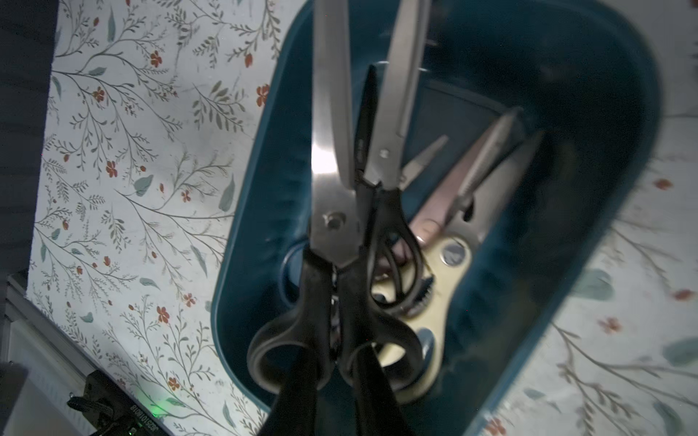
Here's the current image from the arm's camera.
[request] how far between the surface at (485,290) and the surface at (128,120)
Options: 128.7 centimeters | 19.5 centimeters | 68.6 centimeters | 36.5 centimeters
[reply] 36.5 centimeters
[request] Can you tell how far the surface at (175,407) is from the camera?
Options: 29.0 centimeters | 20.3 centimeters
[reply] 29.0 centimeters
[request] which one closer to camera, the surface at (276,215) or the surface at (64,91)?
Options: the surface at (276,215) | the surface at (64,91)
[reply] the surface at (276,215)
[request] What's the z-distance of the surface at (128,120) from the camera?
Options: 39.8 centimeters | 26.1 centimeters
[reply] 26.1 centimeters
